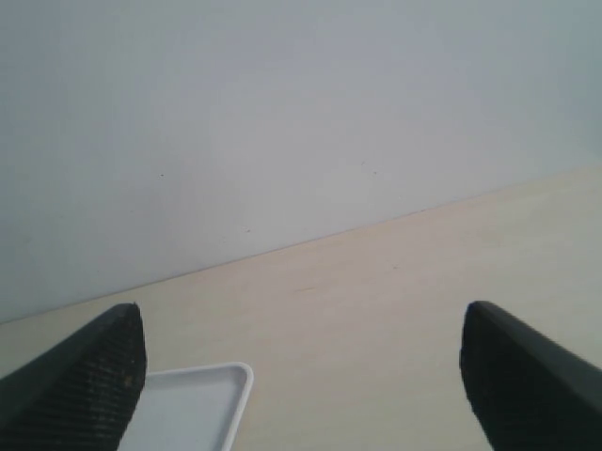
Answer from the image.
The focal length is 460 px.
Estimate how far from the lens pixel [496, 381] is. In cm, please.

10.3 cm

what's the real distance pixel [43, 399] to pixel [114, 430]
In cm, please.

3.2 cm

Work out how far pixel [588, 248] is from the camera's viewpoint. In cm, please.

51.0 cm

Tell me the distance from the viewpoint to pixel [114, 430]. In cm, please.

10.4 cm

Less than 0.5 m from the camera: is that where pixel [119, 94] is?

no

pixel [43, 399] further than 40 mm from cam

yes

